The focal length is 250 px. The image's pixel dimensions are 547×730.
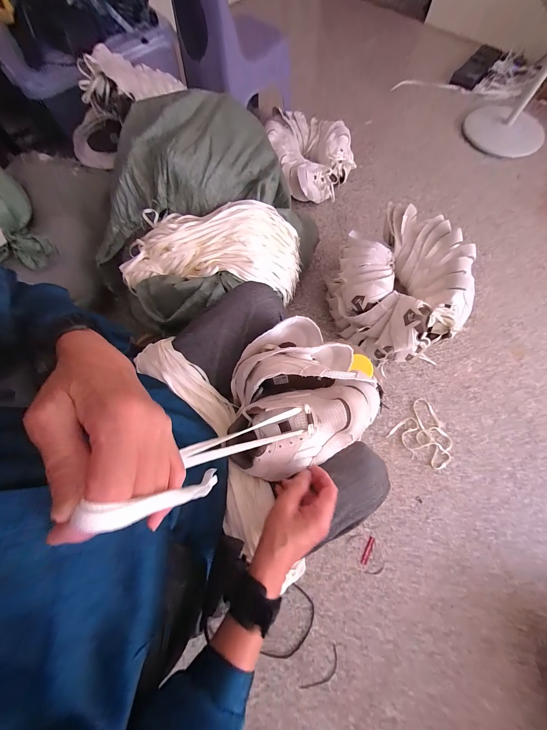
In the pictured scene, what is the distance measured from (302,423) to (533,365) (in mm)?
1000

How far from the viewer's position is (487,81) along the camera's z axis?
4.149 ft

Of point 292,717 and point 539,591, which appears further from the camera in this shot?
point 539,591

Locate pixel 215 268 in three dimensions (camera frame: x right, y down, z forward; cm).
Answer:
(-14.7, -24.4, 63.6)

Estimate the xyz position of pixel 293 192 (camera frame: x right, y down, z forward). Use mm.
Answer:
(88, -754, 1097)

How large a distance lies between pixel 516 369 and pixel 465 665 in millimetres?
855

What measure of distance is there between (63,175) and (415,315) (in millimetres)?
1171

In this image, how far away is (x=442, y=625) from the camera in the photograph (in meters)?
0.651

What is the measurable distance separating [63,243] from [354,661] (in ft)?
4.788

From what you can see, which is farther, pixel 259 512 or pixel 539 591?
pixel 539 591

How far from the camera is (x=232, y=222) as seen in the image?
655mm

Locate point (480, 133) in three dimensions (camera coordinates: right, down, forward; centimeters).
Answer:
(97.2, -108.6, 118.0)

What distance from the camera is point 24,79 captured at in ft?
3.056

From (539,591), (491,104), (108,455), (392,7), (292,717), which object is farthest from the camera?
(392,7)

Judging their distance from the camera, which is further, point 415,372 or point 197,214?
point 415,372

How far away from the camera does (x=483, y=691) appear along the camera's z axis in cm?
61.6

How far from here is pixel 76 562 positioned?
0.196 metres

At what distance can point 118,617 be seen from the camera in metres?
0.208

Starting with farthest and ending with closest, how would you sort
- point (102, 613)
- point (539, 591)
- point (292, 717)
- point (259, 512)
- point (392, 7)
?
point (392, 7), point (539, 591), point (292, 717), point (259, 512), point (102, 613)

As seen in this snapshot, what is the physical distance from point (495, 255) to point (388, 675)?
1419mm

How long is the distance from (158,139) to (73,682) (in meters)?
0.885

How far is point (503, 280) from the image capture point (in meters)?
0.987

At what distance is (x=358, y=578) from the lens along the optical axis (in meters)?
0.686
